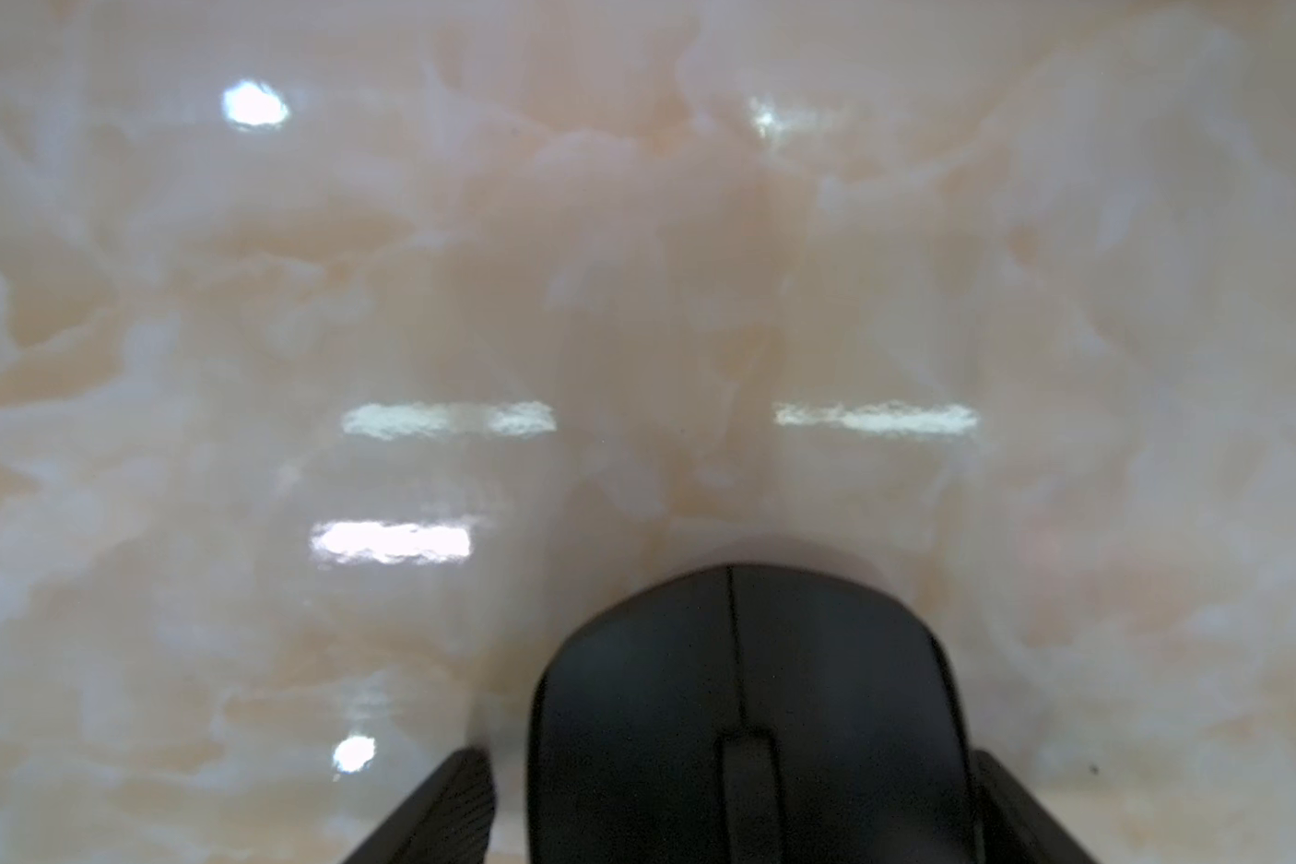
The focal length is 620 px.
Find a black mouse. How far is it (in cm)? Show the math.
Position in the image: (811, 854)
Endpoints: (527, 791), (971, 791)
Apparent size = 971 - 527 = 444 px
Real size ≈ 5.7 cm
Depth = focal length * real size / apparent size = 620 * 5.7 / 444 = 8.0 cm
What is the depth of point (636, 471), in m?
0.08
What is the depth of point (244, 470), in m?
0.08
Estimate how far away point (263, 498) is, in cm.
8.2
